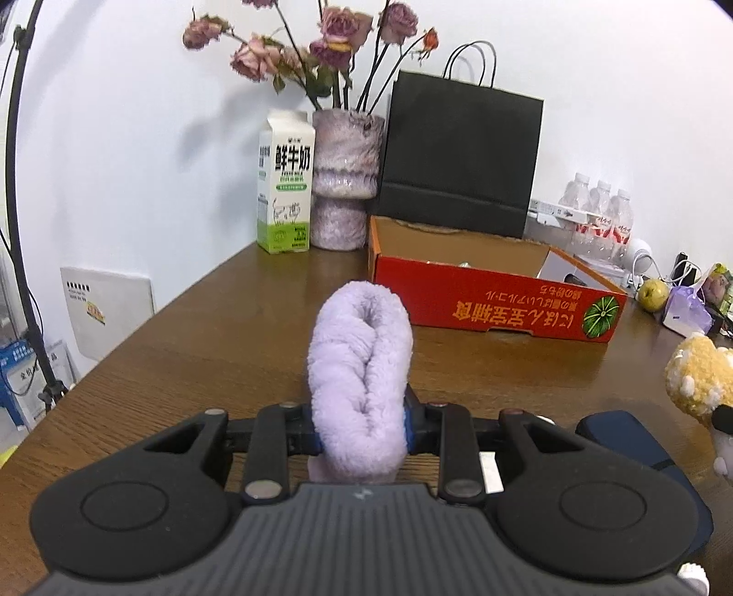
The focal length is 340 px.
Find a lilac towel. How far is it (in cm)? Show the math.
Position in the image: (360, 352)
Edge pixels: (308, 380), (405, 384)
Span in pixels = √((405 − 308)² + (384 − 380)²) = 97 px
True span ≈ 3.3 cm
Distance = focal length × true span ÷ span in pixels = 340 × 3.3 ÷ 97 = 11.6 cm
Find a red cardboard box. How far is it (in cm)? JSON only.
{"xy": [512, 286], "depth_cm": 33.3}
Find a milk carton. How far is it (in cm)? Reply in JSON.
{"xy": [286, 137], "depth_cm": 46.7}
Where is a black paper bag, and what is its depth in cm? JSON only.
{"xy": [462, 143], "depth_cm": 49.7}
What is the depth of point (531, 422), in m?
0.088
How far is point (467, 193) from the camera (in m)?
0.527
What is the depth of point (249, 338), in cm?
29.8
